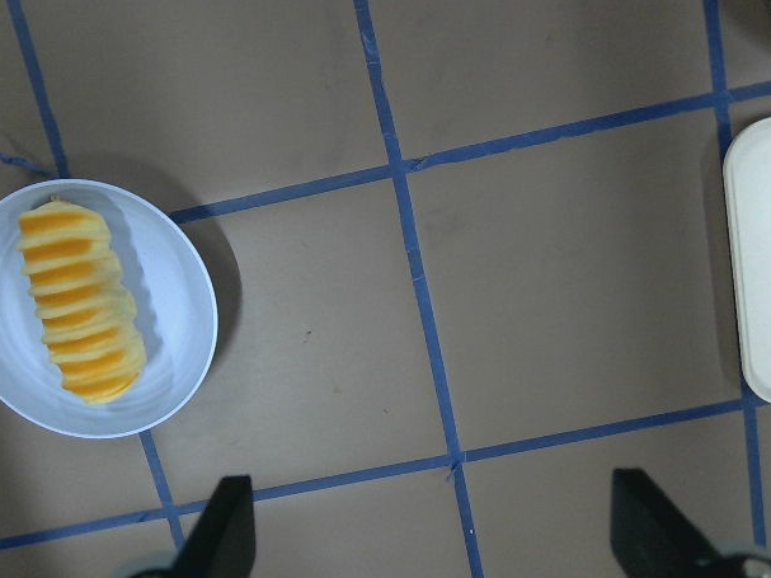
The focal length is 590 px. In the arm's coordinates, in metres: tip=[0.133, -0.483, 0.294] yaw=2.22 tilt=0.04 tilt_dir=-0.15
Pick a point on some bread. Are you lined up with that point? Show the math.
Bread: pixel (79, 301)
Where the gripper would land: (412, 294)
Gap right in the picture ≈ -0.238 m
Gap up in the picture ≈ 0.006 m
Picture right, in the arm's axes = (cos(yaw), sin(yaw)) = (cos(2.22), sin(2.22)) = (-0.605, 0.797)
Picture up, in the arm's axes = (-sin(yaw), cos(yaw)) = (-0.797, -0.605)
Move = gap right × picture right + gap up × picture up = -0.238 × (-0.605, 0.797) + 0.006 × (-0.797, -0.605) = (0.139, -0.193) m
Target = tip + move = (0.133, -0.483) + (0.139, -0.193) = (0.272, -0.676) m
Distance to move = √(0.139² + (-0.193)²) = 0.238 m
Lined up (within 0.02 m)? 0.238 ≥ 0.02, so no
